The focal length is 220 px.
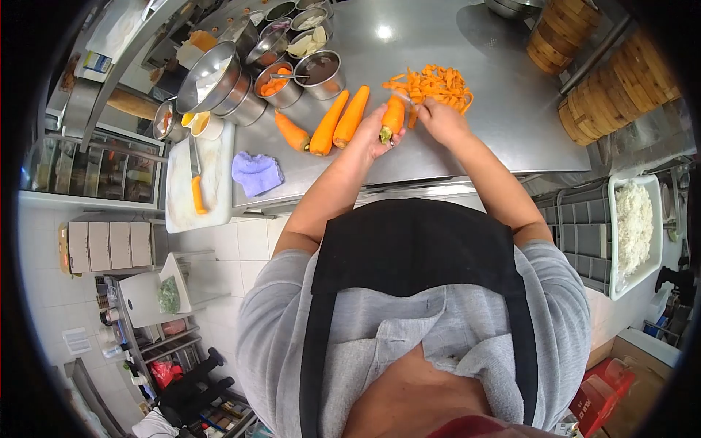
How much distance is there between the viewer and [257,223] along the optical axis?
1.497 metres

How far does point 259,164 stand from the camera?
20.64 inches

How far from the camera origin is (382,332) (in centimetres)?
13.8

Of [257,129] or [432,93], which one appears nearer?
[432,93]

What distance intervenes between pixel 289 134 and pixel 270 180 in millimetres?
126

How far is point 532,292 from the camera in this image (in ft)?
0.490

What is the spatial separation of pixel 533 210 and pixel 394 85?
431mm

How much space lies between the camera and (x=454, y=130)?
0.355m

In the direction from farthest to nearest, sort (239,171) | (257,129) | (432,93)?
(257,129) → (239,171) → (432,93)

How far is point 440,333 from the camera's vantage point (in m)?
0.153

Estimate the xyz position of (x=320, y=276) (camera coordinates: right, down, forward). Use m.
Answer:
(-0.039, 0.053, 0.205)

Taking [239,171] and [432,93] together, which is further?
[239,171]

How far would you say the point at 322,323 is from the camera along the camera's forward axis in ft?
0.540

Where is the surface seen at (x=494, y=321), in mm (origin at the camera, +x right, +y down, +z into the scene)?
(108, 82, 145)

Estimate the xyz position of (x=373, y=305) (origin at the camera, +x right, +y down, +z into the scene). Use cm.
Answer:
(1.0, 6.8, 17.1)

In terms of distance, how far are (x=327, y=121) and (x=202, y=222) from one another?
1.603 feet

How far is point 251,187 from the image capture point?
0.524 m

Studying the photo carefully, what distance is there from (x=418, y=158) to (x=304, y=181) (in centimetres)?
27.6

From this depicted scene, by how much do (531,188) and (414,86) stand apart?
2.494 feet

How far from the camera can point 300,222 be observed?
1.164ft

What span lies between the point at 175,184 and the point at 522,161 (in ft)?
3.593

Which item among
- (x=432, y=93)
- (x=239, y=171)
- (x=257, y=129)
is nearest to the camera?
(x=432, y=93)
